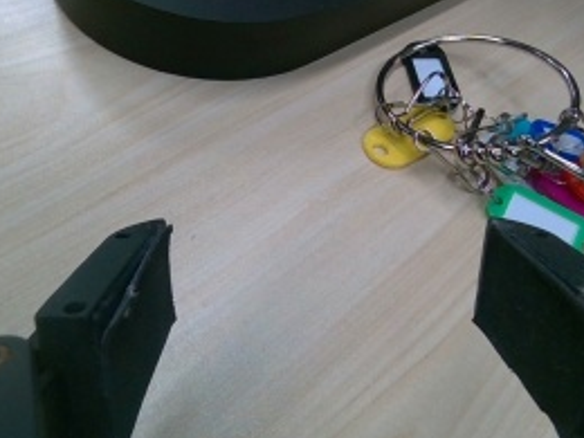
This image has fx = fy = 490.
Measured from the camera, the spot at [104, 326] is 6.8 cm away.
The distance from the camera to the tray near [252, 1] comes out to 24.2 cm.
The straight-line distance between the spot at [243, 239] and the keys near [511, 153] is 11.4 cm.
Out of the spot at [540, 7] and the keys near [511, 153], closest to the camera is the keys near [511, 153].
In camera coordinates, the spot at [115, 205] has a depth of 16.5 cm.
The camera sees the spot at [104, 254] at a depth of 8.3 cm.
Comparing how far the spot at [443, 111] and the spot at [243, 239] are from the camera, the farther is the spot at [443, 111].
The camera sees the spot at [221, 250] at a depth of 16.4 cm.
